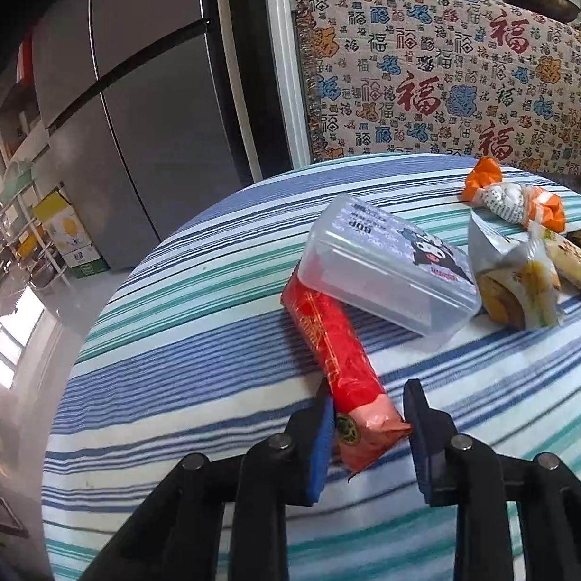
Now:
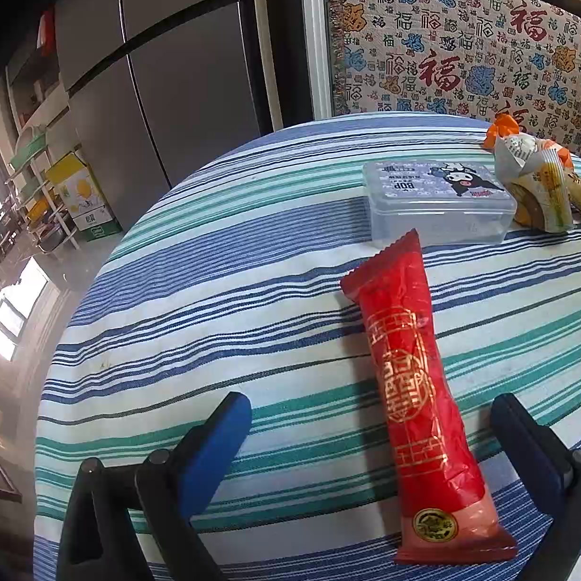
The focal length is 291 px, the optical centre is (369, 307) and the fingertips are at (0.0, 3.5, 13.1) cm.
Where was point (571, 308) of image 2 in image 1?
[545, 434]
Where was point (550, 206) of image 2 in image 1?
[532, 309]
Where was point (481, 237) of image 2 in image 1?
[446, 354]
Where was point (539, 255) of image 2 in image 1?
[515, 366]
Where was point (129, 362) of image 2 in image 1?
[108, 487]
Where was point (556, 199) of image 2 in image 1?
[539, 305]
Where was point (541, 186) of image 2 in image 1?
[522, 289]
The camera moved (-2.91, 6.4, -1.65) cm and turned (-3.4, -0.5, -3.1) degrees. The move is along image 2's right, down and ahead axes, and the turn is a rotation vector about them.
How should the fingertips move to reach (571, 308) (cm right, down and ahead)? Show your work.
Same point in image 1: (545, 434)
Lens distortion: too large to triangulate
Estimated depth ≈ 14.2 cm
Right of the camera ≈ 12.0 cm
Down from the camera ≈ 0.1 cm
Offset = (right, down, depth) - fingertips = (12.0, 0.1, 14.2) - (0.0, 3.5, 13.1) = (12.0, -3.4, 1.1) cm
Would the fingertips close on that exact spot? no
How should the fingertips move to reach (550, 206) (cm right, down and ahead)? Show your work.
Same point in image 1: (532, 309)
Lens distortion: too large to triangulate
Estimated depth ≈ 15.6 cm
Right of the camera ≈ 11.9 cm
Down from the camera ≈ -6.7 cm
Offset = (right, down, depth) - fingertips = (11.9, -6.7, 15.6) - (0.0, 3.5, 13.1) = (11.9, -10.2, 2.5) cm
Would the fingertips close on that exact spot? no
